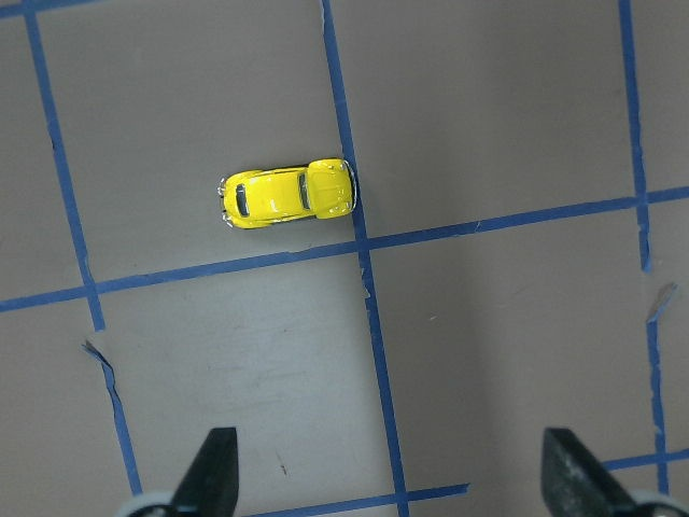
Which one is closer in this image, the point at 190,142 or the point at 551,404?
the point at 190,142

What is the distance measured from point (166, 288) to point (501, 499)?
14.32 inches

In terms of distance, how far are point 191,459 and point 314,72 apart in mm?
362

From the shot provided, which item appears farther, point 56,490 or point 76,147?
point 56,490

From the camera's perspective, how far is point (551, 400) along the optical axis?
45.3cm

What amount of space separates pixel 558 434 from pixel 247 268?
13.23 inches

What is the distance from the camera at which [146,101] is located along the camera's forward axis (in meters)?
0.417

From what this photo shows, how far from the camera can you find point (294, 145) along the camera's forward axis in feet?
1.387

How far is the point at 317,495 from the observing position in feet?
1.530

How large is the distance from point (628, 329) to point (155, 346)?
16.60 inches

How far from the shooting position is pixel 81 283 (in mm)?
438

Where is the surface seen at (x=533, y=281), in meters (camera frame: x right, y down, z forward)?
(0.163, 0.019, 0.438)

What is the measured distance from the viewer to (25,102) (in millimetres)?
416

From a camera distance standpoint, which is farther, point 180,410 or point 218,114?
point 180,410

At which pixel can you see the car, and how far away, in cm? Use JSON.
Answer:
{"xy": [287, 194], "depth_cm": 39.0}

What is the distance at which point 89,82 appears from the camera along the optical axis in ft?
1.360

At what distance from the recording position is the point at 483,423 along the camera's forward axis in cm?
45.6

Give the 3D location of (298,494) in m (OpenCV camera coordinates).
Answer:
(-0.045, 0.219, 0.466)
